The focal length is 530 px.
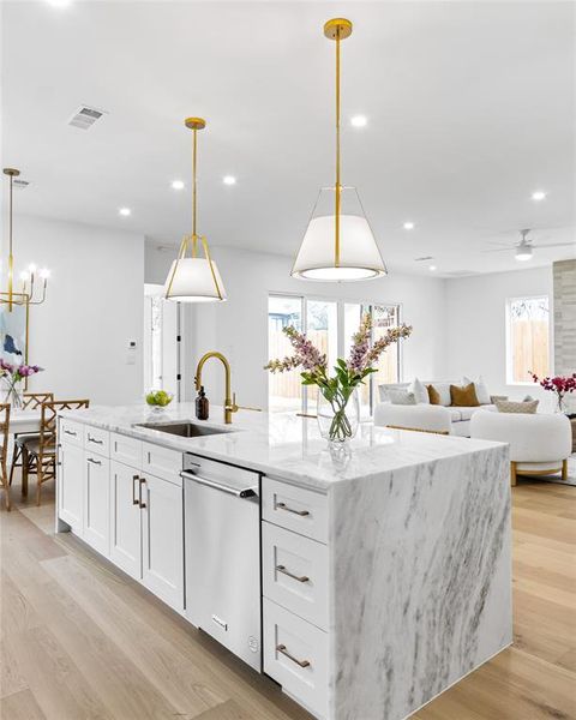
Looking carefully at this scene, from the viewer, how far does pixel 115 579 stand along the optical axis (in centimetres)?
298

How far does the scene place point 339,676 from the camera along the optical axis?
1604mm

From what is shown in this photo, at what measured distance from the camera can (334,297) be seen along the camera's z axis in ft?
30.2

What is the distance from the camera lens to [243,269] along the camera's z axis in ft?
25.9

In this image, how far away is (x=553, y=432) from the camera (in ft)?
16.2

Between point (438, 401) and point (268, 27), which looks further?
point (438, 401)

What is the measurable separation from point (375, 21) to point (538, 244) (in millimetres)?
5780

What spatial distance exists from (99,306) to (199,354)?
5.82ft

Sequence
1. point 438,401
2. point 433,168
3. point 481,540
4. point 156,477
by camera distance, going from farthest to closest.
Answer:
point 438,401 > point 433,168 > point 156,477 > point 481,540

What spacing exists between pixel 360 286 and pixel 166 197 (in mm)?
4928

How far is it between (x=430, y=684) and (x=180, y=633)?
1.09m

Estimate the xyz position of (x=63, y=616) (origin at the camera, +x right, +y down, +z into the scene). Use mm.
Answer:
(-1075, 1224, 2555)

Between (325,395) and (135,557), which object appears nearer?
(325,395)

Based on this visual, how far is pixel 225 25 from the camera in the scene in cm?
253

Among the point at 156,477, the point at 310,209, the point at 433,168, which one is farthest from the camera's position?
the point at 310,209

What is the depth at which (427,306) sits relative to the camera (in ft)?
35.0

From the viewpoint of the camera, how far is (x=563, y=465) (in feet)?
17.0

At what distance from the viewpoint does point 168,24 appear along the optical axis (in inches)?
99.3

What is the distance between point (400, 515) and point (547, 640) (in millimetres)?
1122

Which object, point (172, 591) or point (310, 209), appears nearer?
point (172, 591)

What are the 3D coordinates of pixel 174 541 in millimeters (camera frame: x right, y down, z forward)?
(-499, 801, 2355)

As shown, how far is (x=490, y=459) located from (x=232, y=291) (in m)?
6.05

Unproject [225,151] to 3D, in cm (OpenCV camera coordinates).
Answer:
(-48, -160, 411)
